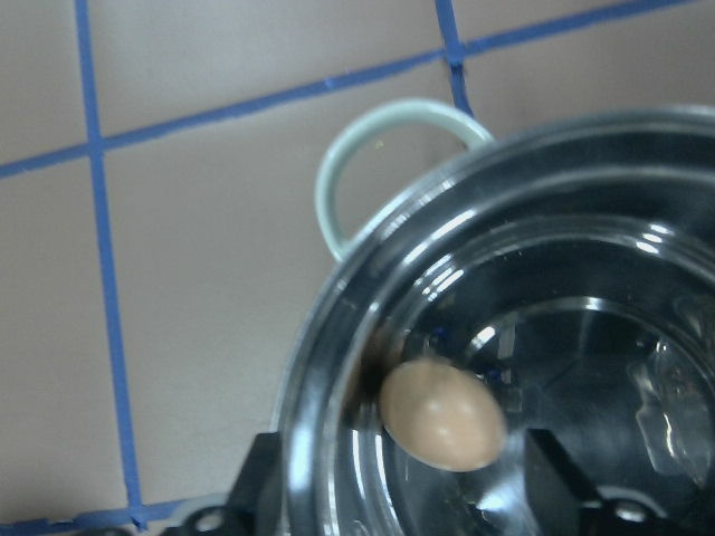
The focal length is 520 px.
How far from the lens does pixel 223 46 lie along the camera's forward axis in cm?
34.5

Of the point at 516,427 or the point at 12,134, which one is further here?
the point at 12,134

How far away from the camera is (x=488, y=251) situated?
0.210m

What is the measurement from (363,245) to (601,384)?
148mm

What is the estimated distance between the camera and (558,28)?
307mm

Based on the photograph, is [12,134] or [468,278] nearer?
[468,278]

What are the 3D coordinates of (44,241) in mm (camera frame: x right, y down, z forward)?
(-215, -19, 352)

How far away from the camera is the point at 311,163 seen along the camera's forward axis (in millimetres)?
325

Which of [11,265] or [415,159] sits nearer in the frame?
[415,159]

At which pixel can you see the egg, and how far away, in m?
[440,413], 0.225 m

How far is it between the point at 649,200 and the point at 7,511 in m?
0.409

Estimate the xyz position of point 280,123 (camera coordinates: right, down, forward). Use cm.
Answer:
(-5.1, -9.4, 33.2)

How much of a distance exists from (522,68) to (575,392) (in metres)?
0.189

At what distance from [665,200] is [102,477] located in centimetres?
34.3

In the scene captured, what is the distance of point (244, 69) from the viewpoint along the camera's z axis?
340 mm

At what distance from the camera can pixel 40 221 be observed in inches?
13.96

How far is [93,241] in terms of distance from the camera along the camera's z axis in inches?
13.61

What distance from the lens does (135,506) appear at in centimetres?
32.0
